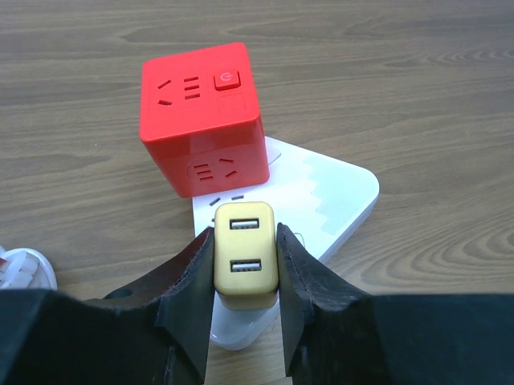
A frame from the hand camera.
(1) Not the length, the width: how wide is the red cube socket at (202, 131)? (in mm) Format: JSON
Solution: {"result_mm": 53}
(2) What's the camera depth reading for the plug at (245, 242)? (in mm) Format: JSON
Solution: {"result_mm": 120}
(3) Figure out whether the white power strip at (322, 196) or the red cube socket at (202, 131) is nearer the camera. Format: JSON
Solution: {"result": "red cube socket"}
